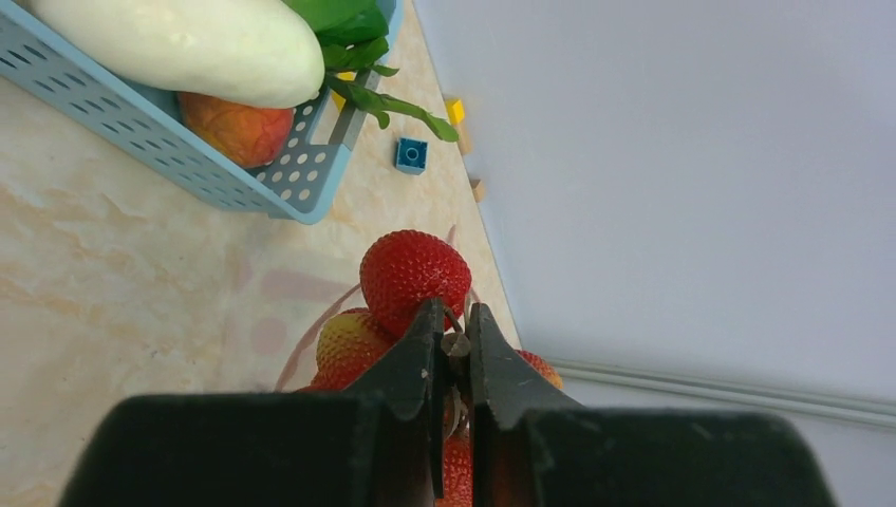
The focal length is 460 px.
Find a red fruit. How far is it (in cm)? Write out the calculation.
Position in the image: (415, 269)
Endpoints: (365, 296), (463, 260)
Size in pixels = sqrt((463 - 365)^2 + (296 - 260)^2) = 104 px
Actual size: about 3.7 cm
Depth = focal length * actual size / size in pixels = 460 * 3.7 / 104 = 16.4 cm
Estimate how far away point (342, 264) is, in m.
0.431
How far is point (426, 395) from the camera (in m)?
0.076
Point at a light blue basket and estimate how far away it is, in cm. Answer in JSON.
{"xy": [126, 110], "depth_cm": 20.7}
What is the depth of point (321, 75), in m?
0.257
